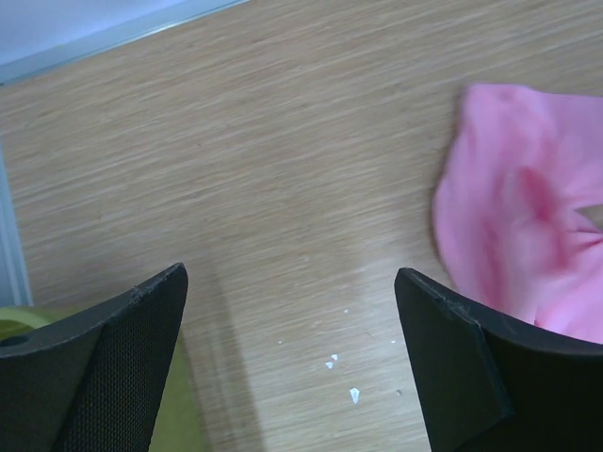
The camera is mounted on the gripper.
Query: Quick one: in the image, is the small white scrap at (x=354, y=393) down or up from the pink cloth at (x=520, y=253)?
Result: Down
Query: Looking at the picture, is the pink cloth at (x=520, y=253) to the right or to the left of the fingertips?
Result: Right
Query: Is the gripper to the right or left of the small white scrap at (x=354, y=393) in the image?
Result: Left
